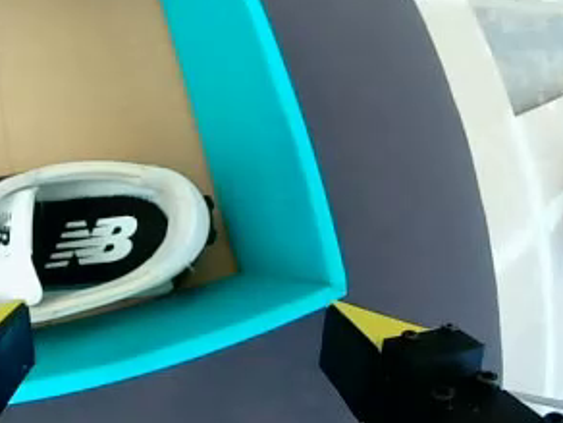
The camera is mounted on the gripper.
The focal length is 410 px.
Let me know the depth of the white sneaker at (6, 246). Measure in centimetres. 15.5 cm
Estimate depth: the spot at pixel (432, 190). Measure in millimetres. 418 mm
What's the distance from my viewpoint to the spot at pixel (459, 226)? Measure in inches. 17.1 in
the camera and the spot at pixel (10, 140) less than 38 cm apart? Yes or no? Yes
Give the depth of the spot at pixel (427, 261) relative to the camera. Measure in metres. 0.405 m
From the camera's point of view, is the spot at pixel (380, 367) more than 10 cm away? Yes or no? No
